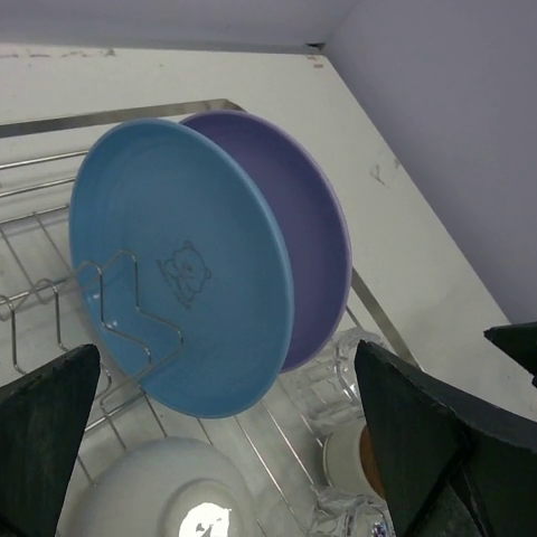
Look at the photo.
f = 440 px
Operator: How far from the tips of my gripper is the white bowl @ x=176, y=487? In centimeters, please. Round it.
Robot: Roughly 15 centimeters
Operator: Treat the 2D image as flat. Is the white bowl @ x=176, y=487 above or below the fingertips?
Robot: Below
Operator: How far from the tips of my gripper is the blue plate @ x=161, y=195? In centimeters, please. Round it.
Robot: Roughly 17 centimeters
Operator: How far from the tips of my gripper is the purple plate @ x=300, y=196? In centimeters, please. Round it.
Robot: Roughly 16 centimeters
